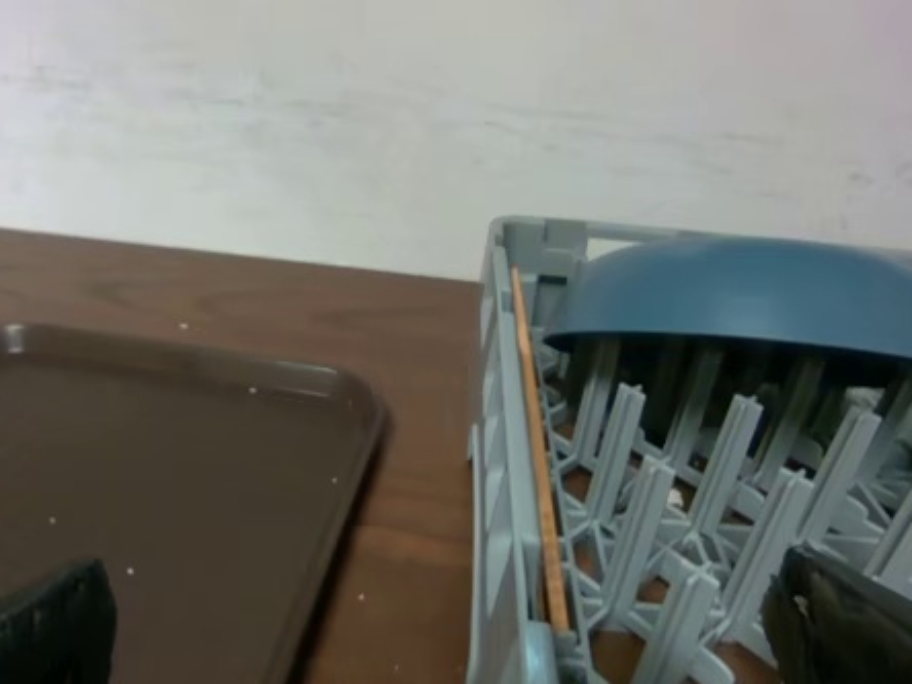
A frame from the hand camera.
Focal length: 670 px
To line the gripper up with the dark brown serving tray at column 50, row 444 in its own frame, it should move 21.6 cm to the left and 12.4 cm down.
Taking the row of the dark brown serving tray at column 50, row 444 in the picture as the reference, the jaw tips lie below it.
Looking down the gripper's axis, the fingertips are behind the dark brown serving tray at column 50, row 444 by 24.8 cm.
